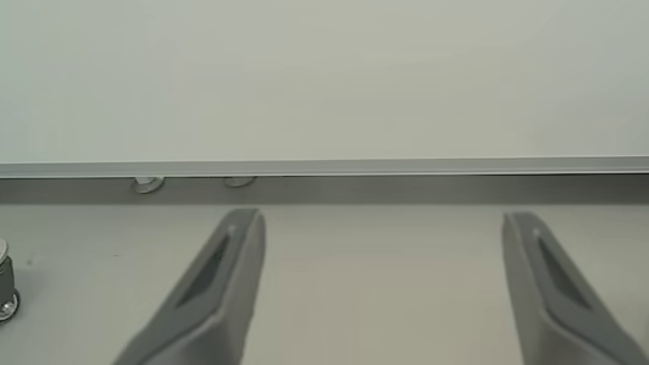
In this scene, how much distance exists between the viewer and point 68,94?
58.2 centimetres

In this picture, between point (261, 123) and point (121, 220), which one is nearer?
point (261, 123)

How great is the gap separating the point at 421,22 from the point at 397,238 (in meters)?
0.223

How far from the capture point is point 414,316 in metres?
0.528

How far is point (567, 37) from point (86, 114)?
446mm

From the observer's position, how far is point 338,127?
0.553m

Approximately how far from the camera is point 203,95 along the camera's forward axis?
0.556m

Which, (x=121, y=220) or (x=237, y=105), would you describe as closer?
(x=237, y=105)

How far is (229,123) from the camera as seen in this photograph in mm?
573

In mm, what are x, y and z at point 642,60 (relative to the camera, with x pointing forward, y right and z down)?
(458, 252, -96)

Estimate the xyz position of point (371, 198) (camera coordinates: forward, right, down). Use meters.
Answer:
(0.648, 0.052, 0.018)

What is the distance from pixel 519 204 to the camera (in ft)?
1.985

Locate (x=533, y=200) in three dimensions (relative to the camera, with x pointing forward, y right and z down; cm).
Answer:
(60.5, 21.6, 2.0)

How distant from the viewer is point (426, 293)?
0.544 m

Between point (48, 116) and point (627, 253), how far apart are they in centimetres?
57.1

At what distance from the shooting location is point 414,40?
48.1cm

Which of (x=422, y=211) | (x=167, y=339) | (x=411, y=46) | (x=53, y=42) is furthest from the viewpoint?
(x=422, y=211)

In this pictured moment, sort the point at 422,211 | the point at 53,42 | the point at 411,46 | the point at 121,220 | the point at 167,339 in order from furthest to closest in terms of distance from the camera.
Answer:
the point at 121,220
the point at 422,211
the point at 53,42
the point at 411,46
the point at 167,339

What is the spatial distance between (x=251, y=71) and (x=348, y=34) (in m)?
0.095

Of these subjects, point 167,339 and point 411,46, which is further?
point 411,46

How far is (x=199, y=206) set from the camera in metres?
0.686

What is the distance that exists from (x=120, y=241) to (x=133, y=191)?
82 mm

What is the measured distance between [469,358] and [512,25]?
27.1cm
